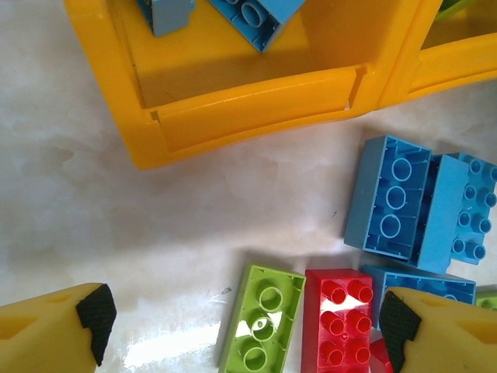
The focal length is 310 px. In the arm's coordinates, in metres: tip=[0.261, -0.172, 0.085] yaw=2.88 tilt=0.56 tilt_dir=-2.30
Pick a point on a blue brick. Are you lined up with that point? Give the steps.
Blue brick: at (259, 19)
Spot straight below the gripper: (208, 257)
Offset right in the image ≈ 0.020 m
Offset up in the image ≈ 0.120 m
Image right, in the arm's axes = (cos(yaw), sin(yaw)) = (cos(2.88), sin(2.88)) = (-0.966, 0.259)
Image up, in the arm's axes = (-sin(yaw), cos(yaw)) = (-0.259, -0.966)
Move = offset right × image right + offset up × image up = 0.020 × (-0.966, 0.259) + 0.120 × (-0.259, -0.966) = (-0.050, -0.111) m
Goal = tip + move = (0.261, -0.172) + (-0.050, -0.111) = (0.211, -0.283) m
Distance to move = √((-0.050)² + (-0.111)²) = 0.122 m
Lined up (within 0.02 m)? 0.122 ≥ 0.02, so no
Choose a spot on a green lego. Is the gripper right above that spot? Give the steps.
Green lego: at (266, 306)
Spot straight below the gripper: (208, 257)
Offset right in the image ≈ 0.030 m
Offset up in the image ≈ -0.025 m
Image right, in the arm's axes = (cos(yaw), sin(yaw)) = (cos(2.88), sin(2.88)) = (-0.966, 0.259)
Image up, in the arm's axes = (-sin(yaw), cos(yaw)) = (-0.259, -0.966)
Move = offset right × image right + offset up × image up = 0.030 × (-0.966, 0.259) + (-0.025) × (-0.259, -0.966) = (-0.023, 0.032) m
Goal = tip + move = (0.261, -0.172) + (-0.023, 0.032) = (0.238, -0.140) m
Distance to move = √((-0.023)² + 0.032²) = 0.039 m
Lined up (within 0.02 m)? 0.039 ≥ 0.02, so no
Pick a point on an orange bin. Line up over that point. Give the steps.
Orange bin: at (330, 56)
Spot straight below the gripper: (208, 257)
Offset right in the image ≈ 0.059 m
Offset up in the image ≈ 0.107 m
Image right, in the arm's axes = (cos(yaw), sin(yaw)) = (cos(2.88), sin(2.88)) = (-0.966, 0.259)
Image up, in the arm's axes = (-sin(yaw), cos(yaw)) = (-0.259, -0.966)
Move = offset right × image right + offset up × image up = 0.059 × (-0.966, 0.259) + 0.107 × (-0.259, -0.966) = (-0.085, -0.088) m
Goal = tip + move = (0.261, -0.172) + (-0.085, -0.088) = (0.176, -0.260) m
Distance to move = √((-0.085)² + (-0.088)²) = 0.122 m
Lined up before moving (within 0.02 m)? 0.122 ≥ 0.02, so no
